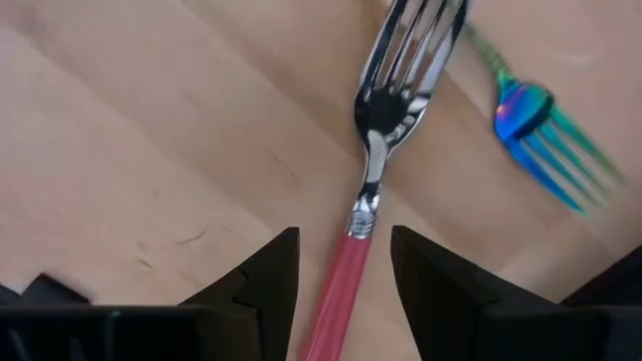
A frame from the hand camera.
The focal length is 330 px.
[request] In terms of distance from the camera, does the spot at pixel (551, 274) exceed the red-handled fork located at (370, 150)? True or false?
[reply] true
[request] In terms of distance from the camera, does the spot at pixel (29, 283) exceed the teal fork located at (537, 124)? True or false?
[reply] true
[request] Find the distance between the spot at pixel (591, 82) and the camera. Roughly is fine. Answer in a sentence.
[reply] In camera coordinates, the spot at pixel (591, 82) has a depth of 11 cm.
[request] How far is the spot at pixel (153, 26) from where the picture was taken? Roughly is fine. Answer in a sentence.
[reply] The z-distance from the camera to the spot at pixel (153, 26) is 11 cm.
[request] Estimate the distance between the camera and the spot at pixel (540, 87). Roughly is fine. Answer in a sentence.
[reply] In camera coordinates, the spot at pixel (540, 87) has a depth of 11 cm.
